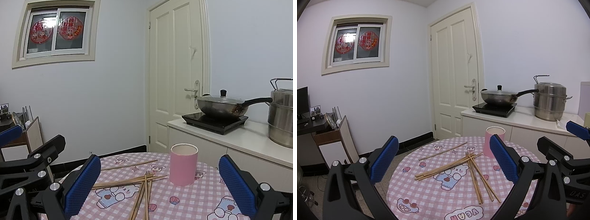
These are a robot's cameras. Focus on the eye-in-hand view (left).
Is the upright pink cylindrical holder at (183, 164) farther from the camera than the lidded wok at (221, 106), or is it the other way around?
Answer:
lidded wok
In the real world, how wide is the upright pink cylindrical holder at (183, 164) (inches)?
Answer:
3.1
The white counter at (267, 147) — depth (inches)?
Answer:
18.6
